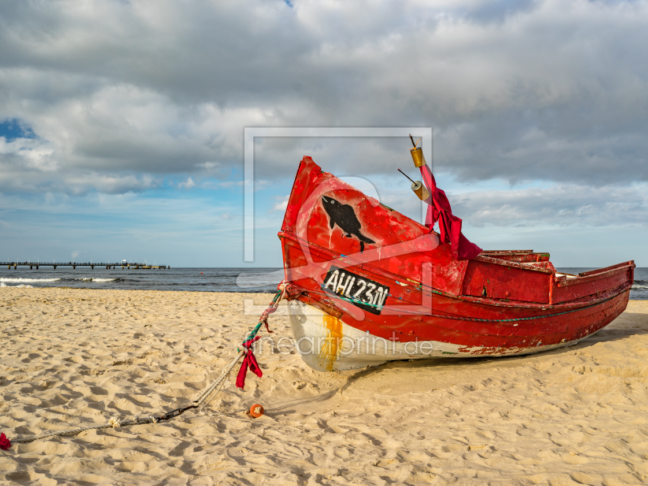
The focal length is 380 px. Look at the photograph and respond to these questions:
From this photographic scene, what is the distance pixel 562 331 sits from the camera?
5772mm

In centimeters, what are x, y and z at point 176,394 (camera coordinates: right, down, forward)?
(-175, 181, 462)

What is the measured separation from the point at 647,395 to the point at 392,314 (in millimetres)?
2817

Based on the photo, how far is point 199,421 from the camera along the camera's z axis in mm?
3843

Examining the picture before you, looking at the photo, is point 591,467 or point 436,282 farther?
point 436,282

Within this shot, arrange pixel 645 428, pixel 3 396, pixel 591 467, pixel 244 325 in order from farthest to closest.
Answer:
1. pixel 244 325
2. pixel 3 396
3. pixel 645 428
4. pixel 591 467

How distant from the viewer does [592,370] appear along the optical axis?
4822mm

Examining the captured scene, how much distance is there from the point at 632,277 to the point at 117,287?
2866 centimetres

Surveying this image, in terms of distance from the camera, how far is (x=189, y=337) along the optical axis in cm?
735

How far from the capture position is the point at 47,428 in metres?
3.49

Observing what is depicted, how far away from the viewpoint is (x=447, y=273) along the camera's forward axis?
4.60 metres

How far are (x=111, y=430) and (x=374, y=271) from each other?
9.77 feet

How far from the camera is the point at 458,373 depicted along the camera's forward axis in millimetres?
5147

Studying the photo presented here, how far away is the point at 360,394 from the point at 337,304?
1.20m

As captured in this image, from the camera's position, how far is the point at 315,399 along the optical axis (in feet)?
15.5

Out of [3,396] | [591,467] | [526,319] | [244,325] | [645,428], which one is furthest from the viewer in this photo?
[244,325]

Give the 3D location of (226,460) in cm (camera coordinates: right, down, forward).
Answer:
(-76, 170, 302)

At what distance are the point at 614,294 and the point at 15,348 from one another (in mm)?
10150

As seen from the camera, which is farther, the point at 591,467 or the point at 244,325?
the point at 244,325

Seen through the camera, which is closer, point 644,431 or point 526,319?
point 644,431

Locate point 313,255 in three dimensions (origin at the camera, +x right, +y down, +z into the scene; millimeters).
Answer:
(-117, 150, 4448)

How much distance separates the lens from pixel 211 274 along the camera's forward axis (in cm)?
5044

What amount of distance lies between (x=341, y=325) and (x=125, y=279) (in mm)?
35892
